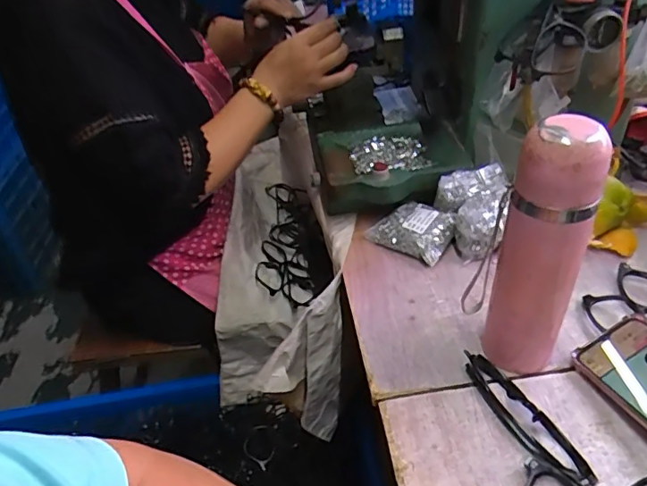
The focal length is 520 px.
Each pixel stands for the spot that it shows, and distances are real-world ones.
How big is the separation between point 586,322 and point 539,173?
0.819ft

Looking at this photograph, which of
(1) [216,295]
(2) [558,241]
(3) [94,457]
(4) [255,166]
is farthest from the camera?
(4) [255,166]

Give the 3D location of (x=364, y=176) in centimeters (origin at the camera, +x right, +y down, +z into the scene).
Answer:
(5.2, -8.4, 66.0)

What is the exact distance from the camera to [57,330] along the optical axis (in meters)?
1.596

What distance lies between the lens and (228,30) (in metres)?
0.863

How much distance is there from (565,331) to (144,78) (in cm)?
53.7

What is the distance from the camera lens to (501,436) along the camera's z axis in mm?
451

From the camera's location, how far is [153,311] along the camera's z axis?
856 millimetres

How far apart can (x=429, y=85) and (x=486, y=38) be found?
0.470ft

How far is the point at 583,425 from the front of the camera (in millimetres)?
455

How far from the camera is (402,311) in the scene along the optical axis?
0.572 meters

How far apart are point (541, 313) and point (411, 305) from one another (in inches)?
6.11

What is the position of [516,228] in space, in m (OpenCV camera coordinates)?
(0.153, -0.012, 0.413)

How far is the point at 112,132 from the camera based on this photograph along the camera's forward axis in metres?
0.583

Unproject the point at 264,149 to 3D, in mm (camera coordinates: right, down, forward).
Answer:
(-133, -209, 1164)

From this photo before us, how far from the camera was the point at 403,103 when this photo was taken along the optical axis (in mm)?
940

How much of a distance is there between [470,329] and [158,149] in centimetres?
40.7

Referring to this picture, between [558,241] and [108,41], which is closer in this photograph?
[558,241]

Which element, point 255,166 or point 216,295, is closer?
point 216,295

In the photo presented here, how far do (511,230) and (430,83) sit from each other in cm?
38.7

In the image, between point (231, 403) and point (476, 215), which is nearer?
point (476, 215)

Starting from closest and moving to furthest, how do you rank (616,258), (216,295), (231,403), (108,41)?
(108,41)
(616,258)
(216,295)
(231,403)

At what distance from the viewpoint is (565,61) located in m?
0.610
